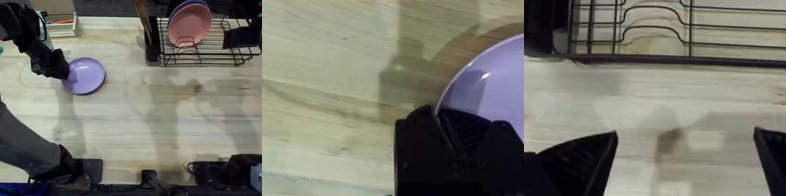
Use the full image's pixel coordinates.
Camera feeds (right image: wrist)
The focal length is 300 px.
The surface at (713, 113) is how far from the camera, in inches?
17.2 inches
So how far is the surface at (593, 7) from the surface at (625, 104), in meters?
0.155 meters
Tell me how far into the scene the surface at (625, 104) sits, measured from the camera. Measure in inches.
17.7 inches
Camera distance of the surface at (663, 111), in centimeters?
44.4 centimeters
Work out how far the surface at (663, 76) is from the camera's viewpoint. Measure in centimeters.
45.2 centimeters
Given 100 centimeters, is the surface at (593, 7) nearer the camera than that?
Yes
